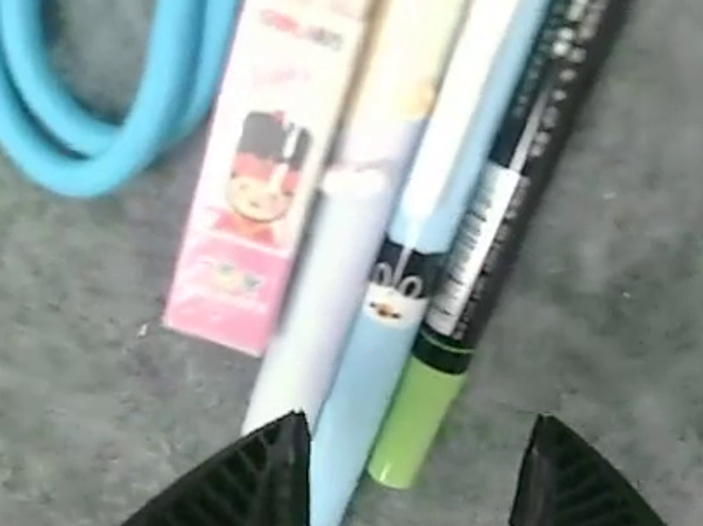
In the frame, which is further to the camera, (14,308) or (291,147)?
(14,308)

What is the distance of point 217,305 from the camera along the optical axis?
0.120 meters

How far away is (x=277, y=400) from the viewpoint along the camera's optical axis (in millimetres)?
133

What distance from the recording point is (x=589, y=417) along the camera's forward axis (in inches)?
5.53

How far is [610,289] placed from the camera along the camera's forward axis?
13.2cm

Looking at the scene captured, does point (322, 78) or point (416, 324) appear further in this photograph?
point (416, 324)

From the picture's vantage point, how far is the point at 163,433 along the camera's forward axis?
0.145 m

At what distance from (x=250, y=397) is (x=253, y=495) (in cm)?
3.5

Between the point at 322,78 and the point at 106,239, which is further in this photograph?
the point at 106,239

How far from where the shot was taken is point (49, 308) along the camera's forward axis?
0.138 metres

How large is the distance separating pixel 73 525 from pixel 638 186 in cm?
12.3

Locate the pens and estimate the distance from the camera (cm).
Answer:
(437, 179), 12.0 cm

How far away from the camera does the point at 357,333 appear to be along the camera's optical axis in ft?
0.430

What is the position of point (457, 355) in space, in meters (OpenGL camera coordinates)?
(0.018, -0.016, -0.131)

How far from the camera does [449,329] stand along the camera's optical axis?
0.427ft

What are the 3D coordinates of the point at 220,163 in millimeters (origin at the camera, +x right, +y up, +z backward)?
(-19, 14, -113)

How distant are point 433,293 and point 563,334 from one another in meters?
0.025
